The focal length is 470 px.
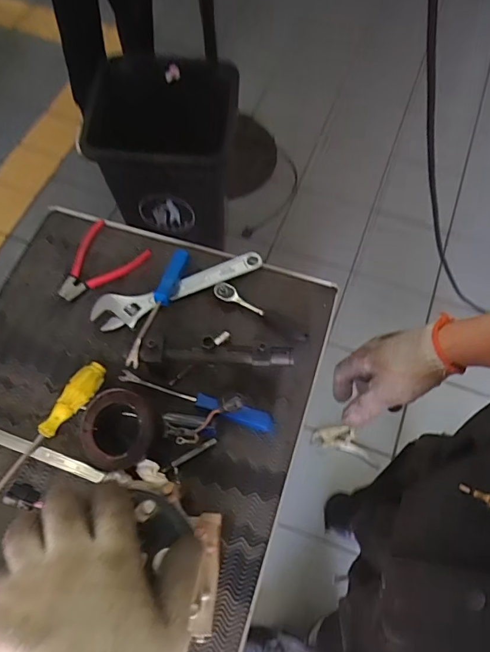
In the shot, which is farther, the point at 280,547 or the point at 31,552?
the point at 280,547

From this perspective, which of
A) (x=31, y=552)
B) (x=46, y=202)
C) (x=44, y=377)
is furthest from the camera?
(x=46, y=202)

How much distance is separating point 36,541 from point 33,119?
5.913 ft

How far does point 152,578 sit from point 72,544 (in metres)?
0.057

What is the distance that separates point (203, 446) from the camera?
56.6cm

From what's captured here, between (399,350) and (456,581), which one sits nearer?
(456,581)

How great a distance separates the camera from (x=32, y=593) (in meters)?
0.259

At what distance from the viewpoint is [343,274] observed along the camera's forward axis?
1.785m

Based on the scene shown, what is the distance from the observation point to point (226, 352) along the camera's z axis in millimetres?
575

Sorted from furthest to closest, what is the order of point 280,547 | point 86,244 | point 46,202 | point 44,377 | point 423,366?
point 46,202 > point 280,547 > point 86,244 > point 44,377 > point 423,366

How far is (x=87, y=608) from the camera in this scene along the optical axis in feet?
0.819

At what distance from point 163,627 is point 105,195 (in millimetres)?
1513

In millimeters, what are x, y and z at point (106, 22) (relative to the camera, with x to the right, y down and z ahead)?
(-414, -911, 1506)

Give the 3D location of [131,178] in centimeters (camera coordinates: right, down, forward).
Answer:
(-29.2, -37.9, 125.8)

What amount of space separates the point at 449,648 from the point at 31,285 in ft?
2.071

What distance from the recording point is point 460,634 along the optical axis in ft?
0.733

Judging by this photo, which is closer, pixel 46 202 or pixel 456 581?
pixel 456 581

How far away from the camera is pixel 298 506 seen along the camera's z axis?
4.438 feet

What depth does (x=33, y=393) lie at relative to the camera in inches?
23.63

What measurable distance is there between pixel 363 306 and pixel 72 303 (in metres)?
1.214

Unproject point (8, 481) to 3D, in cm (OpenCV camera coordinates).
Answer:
(-27.6, 18.3, 54.4)

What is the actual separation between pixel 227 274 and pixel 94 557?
45.1cm

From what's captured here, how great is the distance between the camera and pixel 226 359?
580 mm
